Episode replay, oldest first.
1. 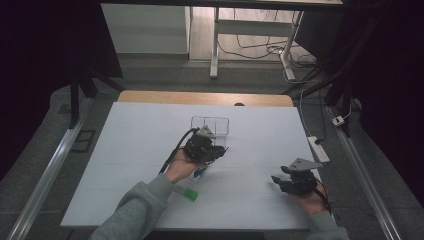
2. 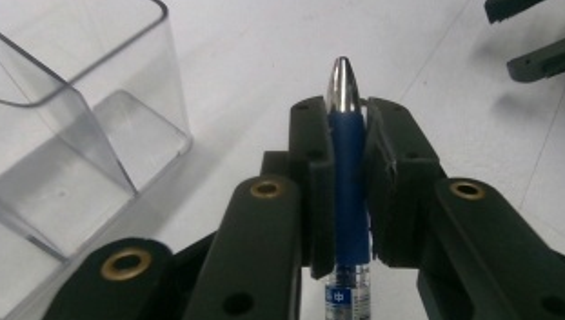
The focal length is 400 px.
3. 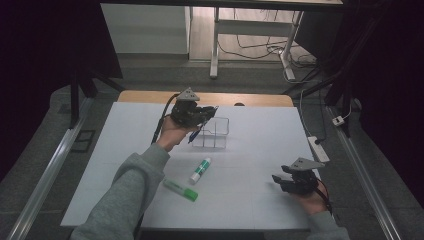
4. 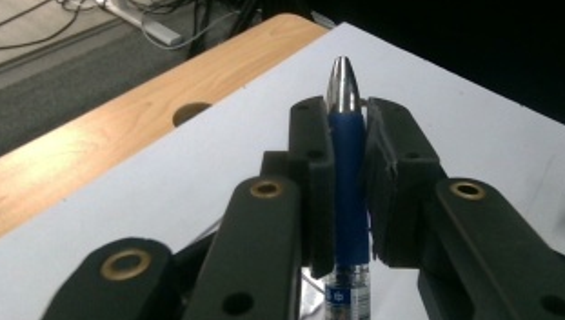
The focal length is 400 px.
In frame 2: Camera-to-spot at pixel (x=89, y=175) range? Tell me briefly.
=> Maybe 16.2 cm.
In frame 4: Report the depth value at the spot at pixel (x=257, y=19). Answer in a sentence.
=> I'd estimate 152.1 cm.
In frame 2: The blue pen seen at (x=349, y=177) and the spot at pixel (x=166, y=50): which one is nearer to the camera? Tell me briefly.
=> The blue pen seen at (x=349, y=177).
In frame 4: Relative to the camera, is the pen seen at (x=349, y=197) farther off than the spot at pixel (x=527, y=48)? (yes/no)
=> no
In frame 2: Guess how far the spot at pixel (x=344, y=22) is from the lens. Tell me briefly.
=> Close to 27.7 cm.
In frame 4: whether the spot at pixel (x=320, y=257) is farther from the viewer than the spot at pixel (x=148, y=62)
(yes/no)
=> no
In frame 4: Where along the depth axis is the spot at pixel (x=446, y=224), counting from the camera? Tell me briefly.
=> About 7.0 cm from the camera.
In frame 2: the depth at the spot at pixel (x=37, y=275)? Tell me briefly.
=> 17.7 cm.
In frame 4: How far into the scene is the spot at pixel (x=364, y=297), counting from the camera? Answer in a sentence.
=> The depth is 9.5 cm.
